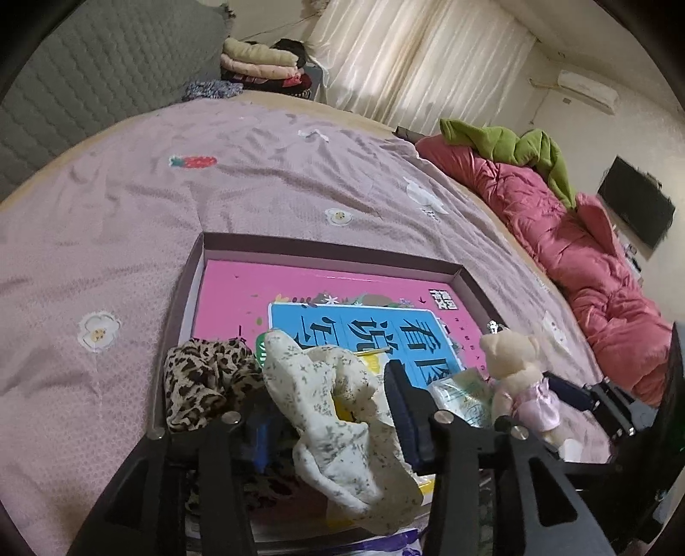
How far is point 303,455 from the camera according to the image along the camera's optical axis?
72mm

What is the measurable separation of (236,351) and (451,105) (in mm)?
3100

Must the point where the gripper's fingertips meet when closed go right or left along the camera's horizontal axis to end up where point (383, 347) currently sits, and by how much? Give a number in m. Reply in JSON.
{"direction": "right", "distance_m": 0.036}

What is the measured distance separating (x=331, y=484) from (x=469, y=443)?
45 mm

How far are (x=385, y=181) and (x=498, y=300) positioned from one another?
0.307 meters

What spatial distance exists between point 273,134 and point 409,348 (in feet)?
1.627

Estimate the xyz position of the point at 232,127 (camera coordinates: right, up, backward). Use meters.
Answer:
(-0.226, 0.365, -0.435)

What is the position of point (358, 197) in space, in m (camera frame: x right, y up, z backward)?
(0.030, 0.159, -0.389)

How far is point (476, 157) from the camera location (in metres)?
0.781

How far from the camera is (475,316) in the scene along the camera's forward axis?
0.278 meters

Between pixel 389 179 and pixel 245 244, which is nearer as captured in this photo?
pixel 245 244

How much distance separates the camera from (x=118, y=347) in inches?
5.14

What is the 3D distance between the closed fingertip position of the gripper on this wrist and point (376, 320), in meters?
0.105

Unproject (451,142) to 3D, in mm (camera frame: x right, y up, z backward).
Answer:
(419, 588, -790)

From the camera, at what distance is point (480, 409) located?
0.157 m

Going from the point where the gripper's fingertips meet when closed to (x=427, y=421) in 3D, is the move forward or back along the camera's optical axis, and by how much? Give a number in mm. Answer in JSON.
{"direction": "back", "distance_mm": 58}

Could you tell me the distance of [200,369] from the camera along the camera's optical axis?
107mm

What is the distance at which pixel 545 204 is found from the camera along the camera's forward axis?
2.162ft

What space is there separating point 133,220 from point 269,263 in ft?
0.530

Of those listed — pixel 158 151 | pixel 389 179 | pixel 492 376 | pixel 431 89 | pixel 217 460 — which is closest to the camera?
pixel 217 460

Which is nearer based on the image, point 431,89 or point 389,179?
point 389,179

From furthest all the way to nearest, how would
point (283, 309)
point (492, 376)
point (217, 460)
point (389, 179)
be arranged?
point (389, 179), point (283, 309), point (492, 376), point (217, 460)

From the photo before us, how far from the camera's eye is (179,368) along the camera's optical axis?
4.15 inches

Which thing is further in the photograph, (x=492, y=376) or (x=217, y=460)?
(x=492, y=376)

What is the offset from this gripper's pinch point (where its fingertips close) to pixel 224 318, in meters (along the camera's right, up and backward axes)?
(-0.084, 0.021, -0.051)

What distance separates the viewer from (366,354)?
182 millimetres

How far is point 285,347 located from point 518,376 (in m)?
0.164
